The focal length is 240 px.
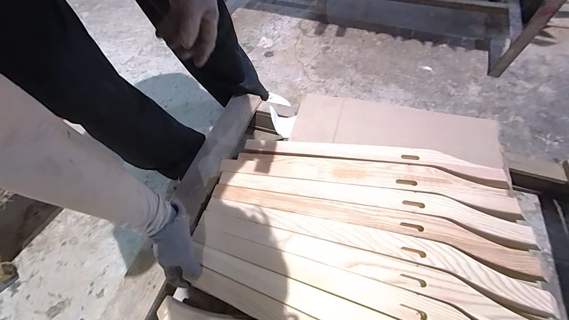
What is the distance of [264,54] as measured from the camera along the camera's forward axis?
1.049 meters

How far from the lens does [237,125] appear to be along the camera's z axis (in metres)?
0.694

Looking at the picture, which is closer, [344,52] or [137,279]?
[137,279]

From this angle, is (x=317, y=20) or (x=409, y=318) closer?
(x=409, y=318)

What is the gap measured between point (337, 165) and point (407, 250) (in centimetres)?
21.0

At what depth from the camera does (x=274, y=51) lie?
1062 millimetres

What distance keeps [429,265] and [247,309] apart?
310 millimetres

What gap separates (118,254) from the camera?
2.118 ft

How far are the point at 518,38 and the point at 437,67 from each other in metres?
0.230

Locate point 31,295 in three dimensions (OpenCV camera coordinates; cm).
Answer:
(-63.6, 34.1, 60.3)

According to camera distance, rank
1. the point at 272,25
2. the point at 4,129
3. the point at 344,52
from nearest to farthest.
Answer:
the point at 4,129
the point at 344,52
the point at 272,25

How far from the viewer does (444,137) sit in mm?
606

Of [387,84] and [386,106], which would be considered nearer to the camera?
[386,106]

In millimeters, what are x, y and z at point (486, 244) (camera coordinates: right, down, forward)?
(342, 142, 406)

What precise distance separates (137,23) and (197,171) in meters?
1.077

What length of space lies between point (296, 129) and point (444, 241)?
0.425m

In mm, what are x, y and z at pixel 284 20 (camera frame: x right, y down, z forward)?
(-1, -689, 1185)

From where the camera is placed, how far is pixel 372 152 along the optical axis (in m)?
0.576

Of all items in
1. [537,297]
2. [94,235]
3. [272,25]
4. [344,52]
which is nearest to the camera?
[537,297]

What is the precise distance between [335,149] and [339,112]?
157mm

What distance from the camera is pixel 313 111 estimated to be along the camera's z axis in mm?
704

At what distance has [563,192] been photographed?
0.576 meters

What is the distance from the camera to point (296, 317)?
1.244 feet
